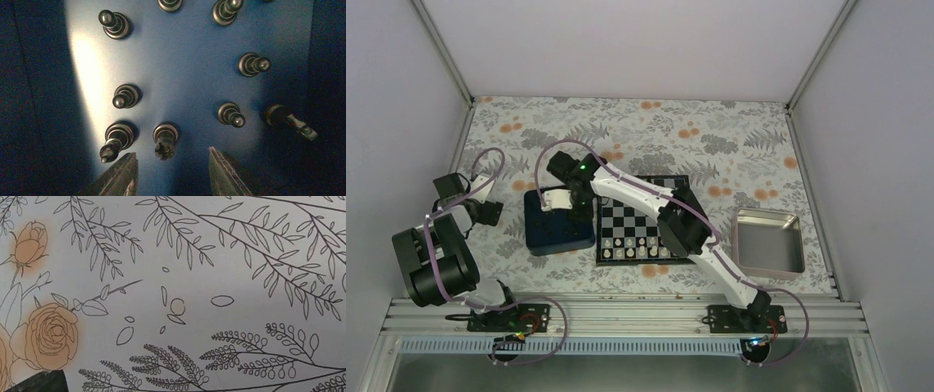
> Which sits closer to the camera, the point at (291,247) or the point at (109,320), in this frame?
The point at (291,247), it seems.
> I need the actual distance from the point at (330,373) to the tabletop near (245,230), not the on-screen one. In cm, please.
It comes to 5.2 centimetres.
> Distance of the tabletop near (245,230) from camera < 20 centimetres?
yep
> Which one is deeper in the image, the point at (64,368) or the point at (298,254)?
The more distant is the point at (64,368).
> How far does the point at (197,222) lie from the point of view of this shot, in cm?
Estimated at 12.4 centimetres.
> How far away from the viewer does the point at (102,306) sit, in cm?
Estimated at 14.0 centimetres.
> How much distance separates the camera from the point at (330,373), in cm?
10.3 centimetres from the camera.
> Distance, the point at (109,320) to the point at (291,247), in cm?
Around 7.2 centimetres.
